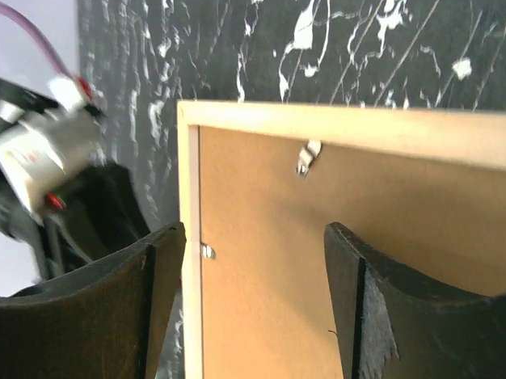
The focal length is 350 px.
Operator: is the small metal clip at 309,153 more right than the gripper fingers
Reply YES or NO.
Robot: YES
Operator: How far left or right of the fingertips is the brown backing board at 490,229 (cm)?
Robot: right by 8.0
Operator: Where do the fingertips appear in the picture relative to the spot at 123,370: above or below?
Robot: above
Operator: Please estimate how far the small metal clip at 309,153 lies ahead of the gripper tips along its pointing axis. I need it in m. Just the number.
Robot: 0.040
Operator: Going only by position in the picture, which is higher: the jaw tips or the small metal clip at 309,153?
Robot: the small metal clip at 309,153
